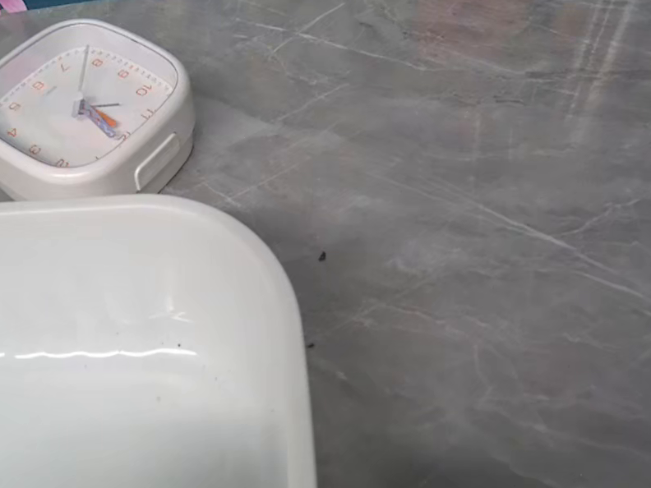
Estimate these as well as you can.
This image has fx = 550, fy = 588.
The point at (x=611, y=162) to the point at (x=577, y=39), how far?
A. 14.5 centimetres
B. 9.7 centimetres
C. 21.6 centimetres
B.
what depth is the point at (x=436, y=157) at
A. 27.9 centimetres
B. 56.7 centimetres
A.
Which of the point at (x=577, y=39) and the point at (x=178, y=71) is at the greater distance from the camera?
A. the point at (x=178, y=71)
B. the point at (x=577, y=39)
B.
